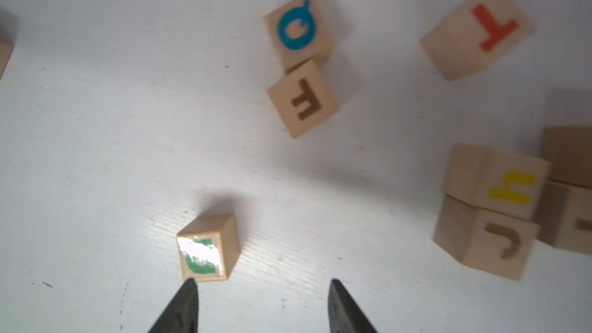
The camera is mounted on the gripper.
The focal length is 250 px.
**Question:** Estimate depth: the light-wood letter block @ (297, 27).
**Answer:** ~0.134m

**Question:** Is the light-wood letter block @ (297, 27)'s width bigger than 0.06m? Return a boolean.
**Answer:** false

**Question:** Any idea how far the light-wood letter block @ (297, 27) is from the wooden block @ (489, 25)?
**Answer:** ~0.094m

